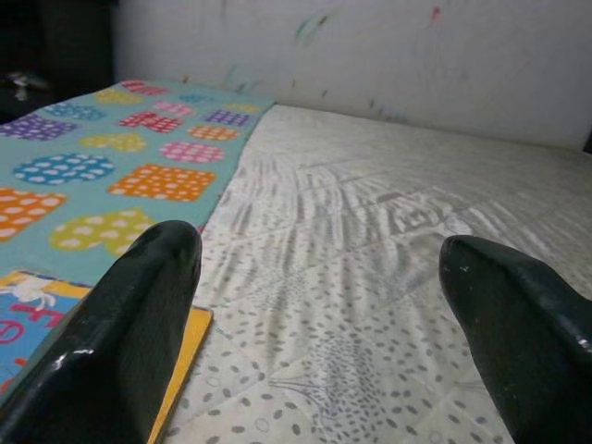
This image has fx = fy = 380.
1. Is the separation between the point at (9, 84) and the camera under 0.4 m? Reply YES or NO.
NO.
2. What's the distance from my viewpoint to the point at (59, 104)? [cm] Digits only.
87
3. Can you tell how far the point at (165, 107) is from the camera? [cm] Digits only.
101
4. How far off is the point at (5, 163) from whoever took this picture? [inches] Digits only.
23
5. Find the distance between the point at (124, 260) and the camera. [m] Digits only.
0.08
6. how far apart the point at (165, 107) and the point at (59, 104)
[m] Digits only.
0.24
